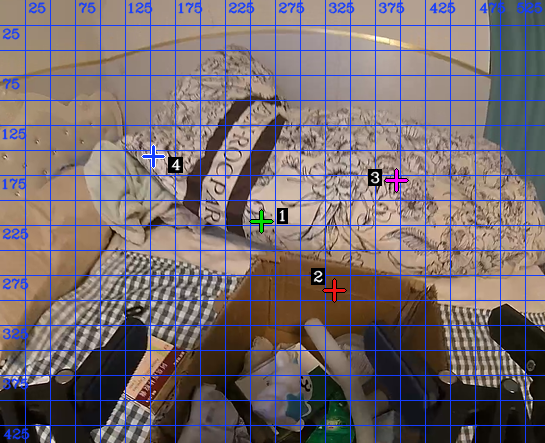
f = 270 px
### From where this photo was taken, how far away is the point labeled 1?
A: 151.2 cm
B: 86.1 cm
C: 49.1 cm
C: 49.1 cm

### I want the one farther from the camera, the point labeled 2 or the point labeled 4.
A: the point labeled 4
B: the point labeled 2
A: the point labeled 4

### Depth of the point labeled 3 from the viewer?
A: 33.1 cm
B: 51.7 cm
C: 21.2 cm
B: 51.7 cm

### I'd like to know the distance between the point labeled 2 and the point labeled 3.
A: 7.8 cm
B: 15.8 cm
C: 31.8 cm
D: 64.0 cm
C: 31.8 cm

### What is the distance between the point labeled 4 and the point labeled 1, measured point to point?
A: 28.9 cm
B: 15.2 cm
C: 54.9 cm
A: 28.9 cm

